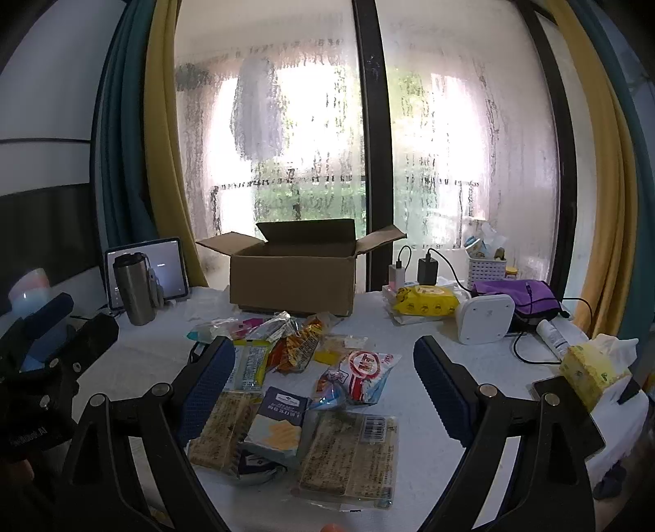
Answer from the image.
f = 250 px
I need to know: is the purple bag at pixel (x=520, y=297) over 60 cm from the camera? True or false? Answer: false
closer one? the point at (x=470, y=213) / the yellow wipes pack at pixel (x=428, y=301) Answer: the yellow wipes pack at pixel (x=428, y=301)
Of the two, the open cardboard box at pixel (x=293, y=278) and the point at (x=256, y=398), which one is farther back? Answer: the open cardboard box at pixel (x=293, y=278)
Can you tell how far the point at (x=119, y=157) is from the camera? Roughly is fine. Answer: 50 cm
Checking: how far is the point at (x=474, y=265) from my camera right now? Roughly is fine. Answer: 50 cm
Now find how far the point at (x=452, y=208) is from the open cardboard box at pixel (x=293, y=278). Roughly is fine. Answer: 53 cm
